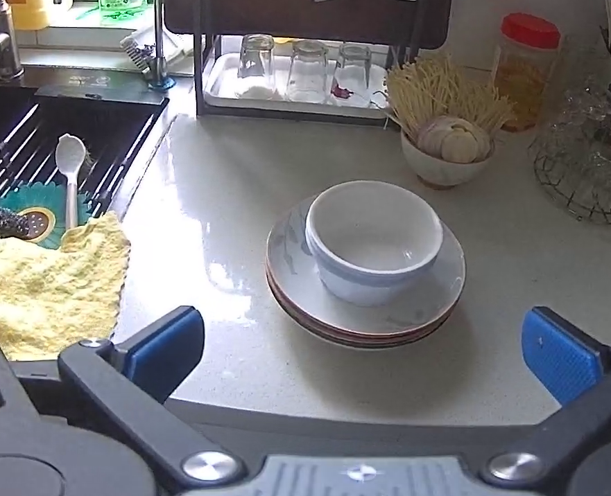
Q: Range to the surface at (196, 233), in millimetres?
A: 549 millimetres
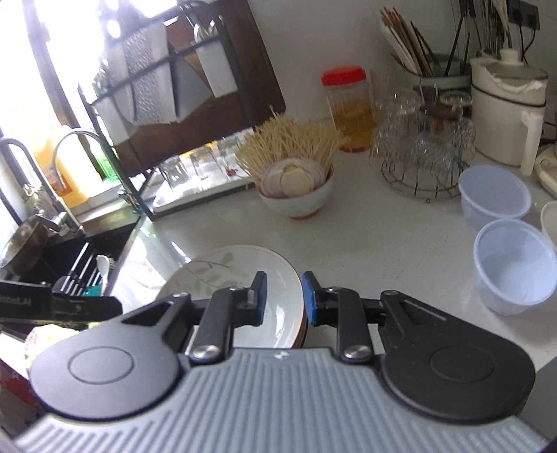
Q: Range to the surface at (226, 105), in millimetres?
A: 429 millimetres
